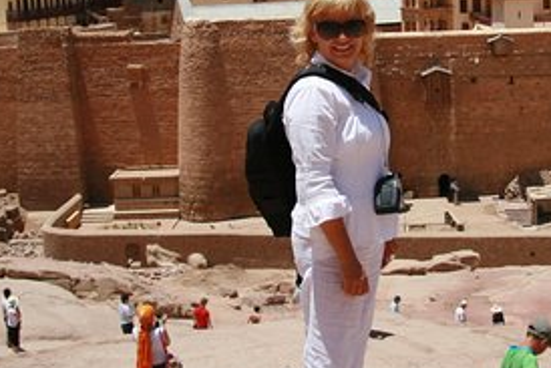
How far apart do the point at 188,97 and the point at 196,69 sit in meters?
0.56

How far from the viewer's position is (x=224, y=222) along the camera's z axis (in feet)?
77.4

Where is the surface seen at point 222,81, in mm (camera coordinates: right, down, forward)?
(-995, -1921, 23711)

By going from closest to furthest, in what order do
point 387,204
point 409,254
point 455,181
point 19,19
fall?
point 387,204 < point 409,254 < point 455,181 < point 19,19

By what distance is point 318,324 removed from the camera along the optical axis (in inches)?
218

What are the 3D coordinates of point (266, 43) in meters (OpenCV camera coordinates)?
(-0.17, -2.64, 23.70)

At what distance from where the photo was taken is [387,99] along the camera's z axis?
24.5 metres

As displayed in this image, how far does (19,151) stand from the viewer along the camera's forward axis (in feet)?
82.6

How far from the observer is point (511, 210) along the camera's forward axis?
2328 cm

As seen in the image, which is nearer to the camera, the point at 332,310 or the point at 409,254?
the point at 332,310

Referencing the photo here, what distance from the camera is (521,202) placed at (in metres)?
24.1

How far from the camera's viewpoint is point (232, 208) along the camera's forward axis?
23.7 meters

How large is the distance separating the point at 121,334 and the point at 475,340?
179 inches

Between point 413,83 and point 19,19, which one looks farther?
point 19,19

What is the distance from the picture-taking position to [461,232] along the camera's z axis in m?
21.2

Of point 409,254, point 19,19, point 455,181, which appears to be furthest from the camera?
point 19,19

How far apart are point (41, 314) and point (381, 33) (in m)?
13.0

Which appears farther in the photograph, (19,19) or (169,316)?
(19,19)

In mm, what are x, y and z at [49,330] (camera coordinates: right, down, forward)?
(-2758, 1784, 15812)

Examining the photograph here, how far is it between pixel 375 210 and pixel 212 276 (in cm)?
1567

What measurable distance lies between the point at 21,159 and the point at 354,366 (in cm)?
2024

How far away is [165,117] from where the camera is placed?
25.4 meters

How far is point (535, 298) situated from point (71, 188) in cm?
1047
